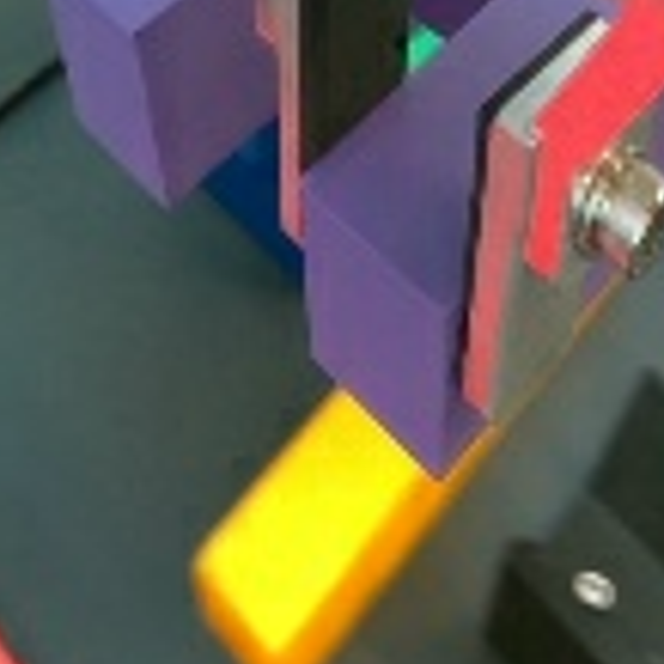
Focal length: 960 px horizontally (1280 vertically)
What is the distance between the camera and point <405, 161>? 6 inches
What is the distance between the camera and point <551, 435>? 14 inches
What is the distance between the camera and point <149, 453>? 14 inches
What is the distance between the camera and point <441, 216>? 6 inches
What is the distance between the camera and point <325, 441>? 12 inches
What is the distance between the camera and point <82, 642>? 13 inches
